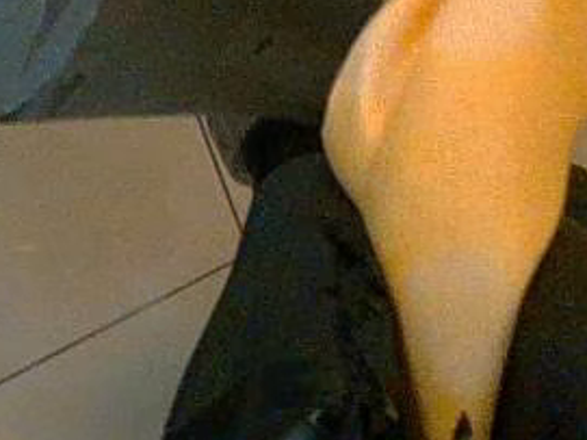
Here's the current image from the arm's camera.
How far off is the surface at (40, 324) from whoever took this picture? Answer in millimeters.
Maybe 838 millimeters.
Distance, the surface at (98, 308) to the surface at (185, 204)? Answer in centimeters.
Somewhere around 12.2 centimeters.
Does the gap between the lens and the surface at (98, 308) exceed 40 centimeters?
Yes
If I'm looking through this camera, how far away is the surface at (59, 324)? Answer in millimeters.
Around 830 millimeters.
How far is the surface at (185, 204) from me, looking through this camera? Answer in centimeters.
The surface at (185, 204) sits about 80.6 centimeters away.
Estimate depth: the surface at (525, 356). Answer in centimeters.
Roughly 6.4 centimeters.
